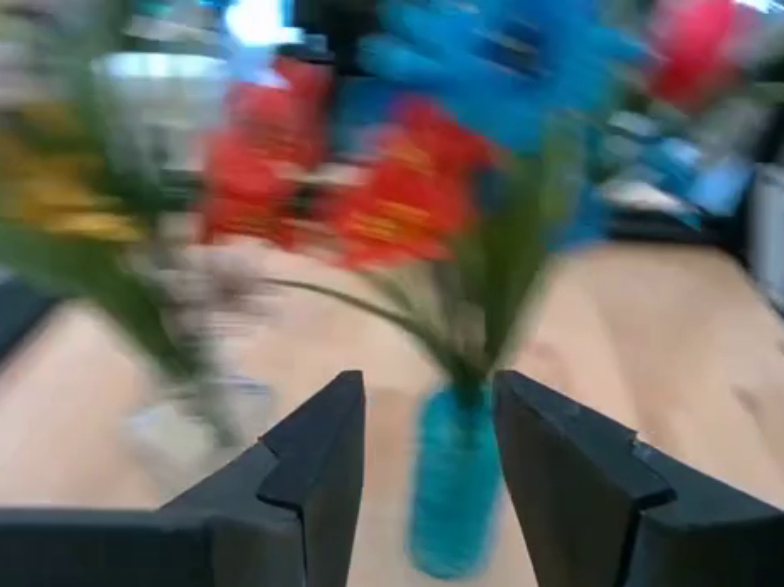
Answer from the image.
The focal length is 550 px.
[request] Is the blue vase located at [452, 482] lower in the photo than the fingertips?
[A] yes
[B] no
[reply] A
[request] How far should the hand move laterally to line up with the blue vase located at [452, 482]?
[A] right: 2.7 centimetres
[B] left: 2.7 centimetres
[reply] A
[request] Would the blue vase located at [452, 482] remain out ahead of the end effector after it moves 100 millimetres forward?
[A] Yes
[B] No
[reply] A
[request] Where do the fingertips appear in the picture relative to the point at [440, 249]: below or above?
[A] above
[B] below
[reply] B
